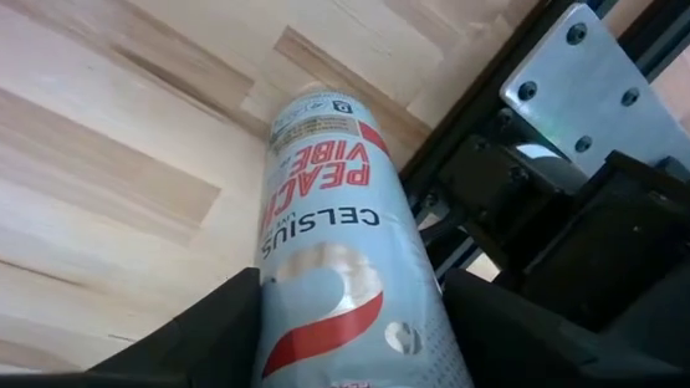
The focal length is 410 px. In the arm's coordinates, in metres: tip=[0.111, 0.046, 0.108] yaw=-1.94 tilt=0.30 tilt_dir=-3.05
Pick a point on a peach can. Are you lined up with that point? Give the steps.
Peach can: at (321, 187)
Spot straight below the gripper: (363, 288)
Gap right in the image ≈ -0.007 m
Gap up in the image ≈ 0.013 m
Image right, in the arm's axes = (cos(yaw), sin(yaw)) = (cos(-1.94), sin(-1.94)) = (-0.361, -0.933)
Image up, in the arm's axes = (-sin(yaw), cos(yaw)) = (0.933, -0.361)
Move = gap right × image right + gap up × image up = -0.007 × (-0.361, -0.933) + 0.013 × (0.933, -0.361) = (0.015, 0.002) m
Target = tip + move = (0.111, 0.046) + (0.015, 0.002) = (0.126, 0.048) m
Distance to move = √(0.015² + 0.002²) = 0.015 m
Lined up (within 0.02 m)? 0.015 < 0.02, so yes
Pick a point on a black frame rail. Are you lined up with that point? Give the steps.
Black frame rail: at (475, 137)
Spot straight below the gripper: (363, 288)
Gap right in the image ≈ 0.076 m
Gap up in the image ≈ -0.004 m
Image right, in the arm's axes = (cos(yaw), sin(yaw)) = (cos(-1.94), sin(-1.94)) = (-0.361, -0.933)
Image up, in the arm's axes = (-sin(yaw), cos(yaw)) = (0.933, -0.361)
Move = gap right × image right + gap up × image up = 0.076 × (-0.361, -0.933) + (-0.004) × (0.933, -0.361) = (-0.031, -0.069) m
Target = tip + move = (0.111, 0.046) + (-0.031, -0.069) = (0.080, -0.023) m
Distance to move = √((-0.031)² + (-0.069)²) = 0.076 m
Lined up (within 0.02 m)? 0.076 ≥ 0.02, so no
